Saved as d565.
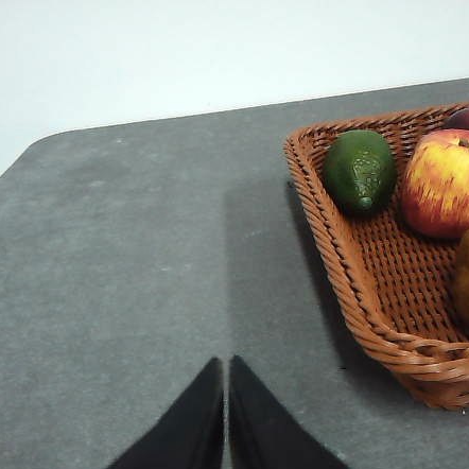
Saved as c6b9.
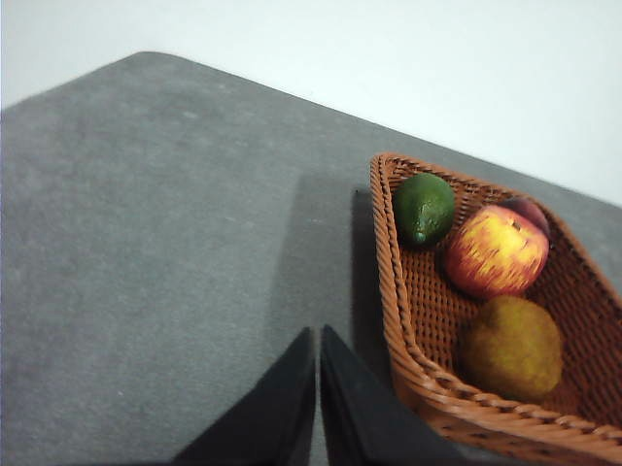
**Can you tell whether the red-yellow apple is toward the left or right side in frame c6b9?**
right

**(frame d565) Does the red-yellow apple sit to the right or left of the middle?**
right

